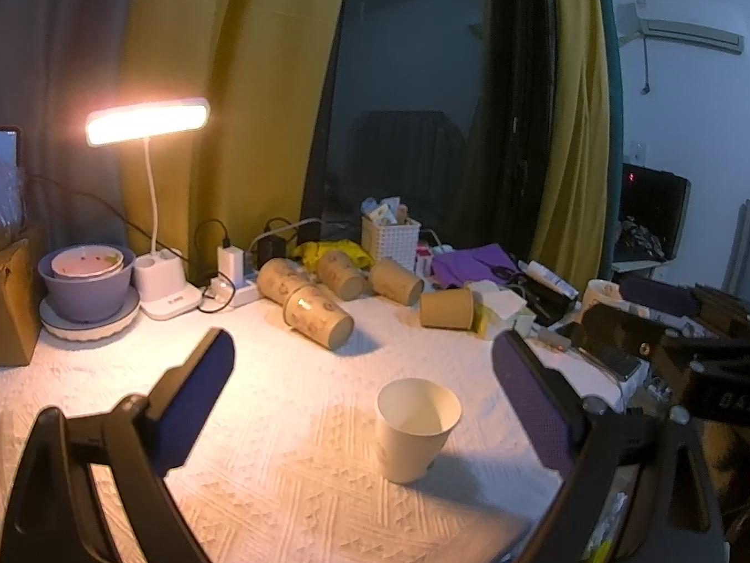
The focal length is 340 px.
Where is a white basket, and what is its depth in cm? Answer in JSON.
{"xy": [383, 241], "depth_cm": 68.8}
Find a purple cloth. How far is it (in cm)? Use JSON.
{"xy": [487, 261], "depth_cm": 74.5}
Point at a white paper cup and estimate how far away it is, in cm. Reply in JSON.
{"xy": [417, 414], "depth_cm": 28.4}
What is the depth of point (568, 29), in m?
0.936
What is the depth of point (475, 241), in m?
1.353
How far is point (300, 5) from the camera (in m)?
0.477
